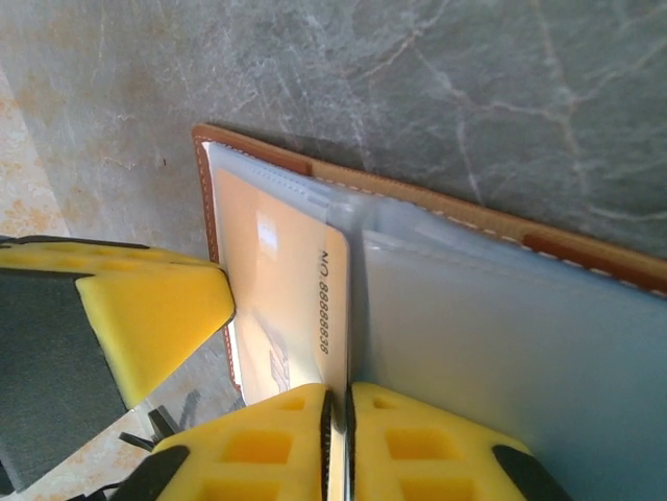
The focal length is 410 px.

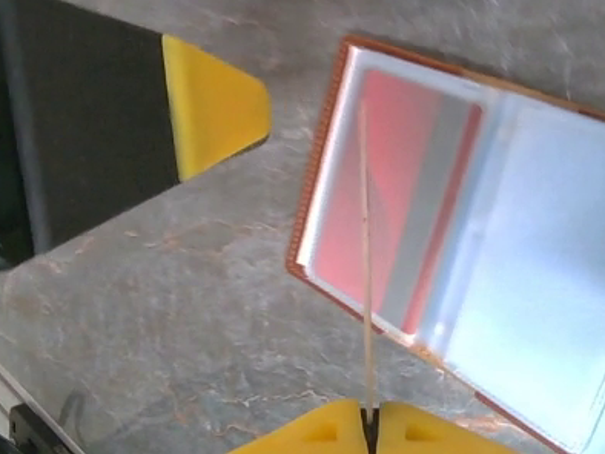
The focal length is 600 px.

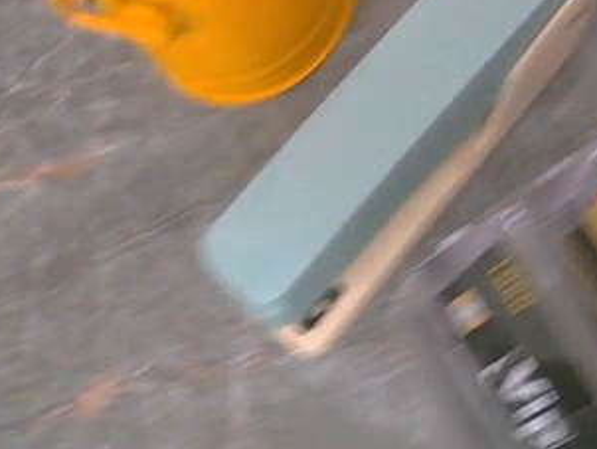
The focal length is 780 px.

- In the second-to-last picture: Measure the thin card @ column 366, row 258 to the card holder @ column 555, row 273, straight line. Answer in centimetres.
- Around 7.1 centimeters.
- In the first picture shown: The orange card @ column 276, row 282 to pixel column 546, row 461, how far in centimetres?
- Around 6.4 centimeters.
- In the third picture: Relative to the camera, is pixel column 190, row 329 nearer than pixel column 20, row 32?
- Yes.
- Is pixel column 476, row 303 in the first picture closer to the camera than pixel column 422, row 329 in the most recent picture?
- Yes.
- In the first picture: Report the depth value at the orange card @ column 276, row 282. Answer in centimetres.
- Around 9.8 centimeters.
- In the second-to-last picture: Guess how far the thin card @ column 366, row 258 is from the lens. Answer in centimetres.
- Around 22.1 centimeters.
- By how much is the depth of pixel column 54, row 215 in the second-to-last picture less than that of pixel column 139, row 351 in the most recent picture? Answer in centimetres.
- 15.7 centimeters.
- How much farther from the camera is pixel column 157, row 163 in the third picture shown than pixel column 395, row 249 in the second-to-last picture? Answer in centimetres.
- 10.5 centimeters.
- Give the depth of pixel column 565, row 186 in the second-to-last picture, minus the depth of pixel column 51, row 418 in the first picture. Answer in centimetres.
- 7.2 centimeters.
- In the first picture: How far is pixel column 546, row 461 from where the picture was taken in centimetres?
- Around 6.1 centimeters.
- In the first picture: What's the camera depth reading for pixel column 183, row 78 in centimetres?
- Around 11.9 centimeters.
